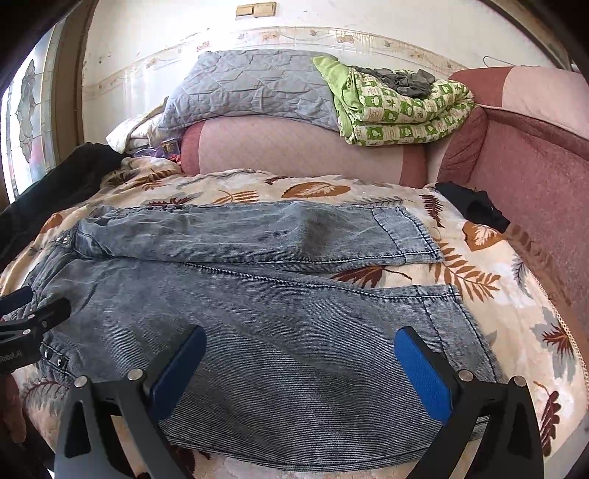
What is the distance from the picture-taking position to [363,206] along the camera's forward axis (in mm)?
411

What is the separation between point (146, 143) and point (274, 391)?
855 mm

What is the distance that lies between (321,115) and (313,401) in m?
0.629

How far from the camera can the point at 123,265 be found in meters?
0.230

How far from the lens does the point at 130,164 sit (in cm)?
58.3

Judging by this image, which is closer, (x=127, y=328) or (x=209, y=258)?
(x=127, y=328)

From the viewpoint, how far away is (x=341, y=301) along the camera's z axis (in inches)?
8.24

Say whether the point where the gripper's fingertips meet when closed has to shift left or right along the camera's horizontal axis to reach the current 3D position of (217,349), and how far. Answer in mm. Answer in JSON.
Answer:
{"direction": "left", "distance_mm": 64}

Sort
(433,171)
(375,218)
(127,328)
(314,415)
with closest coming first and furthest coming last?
(314,415)
(127,328)
(375,218)
(433,171)

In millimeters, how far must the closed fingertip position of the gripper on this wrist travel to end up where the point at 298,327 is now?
59

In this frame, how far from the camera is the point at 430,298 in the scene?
0.208m

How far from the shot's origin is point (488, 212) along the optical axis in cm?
38.8

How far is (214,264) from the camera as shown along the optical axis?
243 mm

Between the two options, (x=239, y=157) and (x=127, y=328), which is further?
(x=239, y=157)

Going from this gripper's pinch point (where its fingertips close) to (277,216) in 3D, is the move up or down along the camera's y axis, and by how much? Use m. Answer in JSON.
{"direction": "up", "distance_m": 0.100}

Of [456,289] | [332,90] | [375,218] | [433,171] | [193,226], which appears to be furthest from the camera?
[433,171]

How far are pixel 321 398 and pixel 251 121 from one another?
68.6cm

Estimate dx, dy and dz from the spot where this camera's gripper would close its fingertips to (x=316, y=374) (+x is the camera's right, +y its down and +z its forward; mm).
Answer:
(12, 46, 17)

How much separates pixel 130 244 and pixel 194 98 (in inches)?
22.34

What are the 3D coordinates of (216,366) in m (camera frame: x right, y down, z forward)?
(-0.060, 0.080, 0.146)

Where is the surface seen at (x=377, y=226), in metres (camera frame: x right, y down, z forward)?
(0.124, -0.051, 0.337)

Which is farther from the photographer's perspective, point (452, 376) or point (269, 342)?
point (269, 342)

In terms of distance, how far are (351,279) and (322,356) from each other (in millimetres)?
110

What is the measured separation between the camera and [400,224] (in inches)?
12.76

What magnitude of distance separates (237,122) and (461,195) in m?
0.650

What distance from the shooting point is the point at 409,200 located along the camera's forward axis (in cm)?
45.9

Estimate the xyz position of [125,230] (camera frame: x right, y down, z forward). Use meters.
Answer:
(-0.230, -0.038, 0.234)
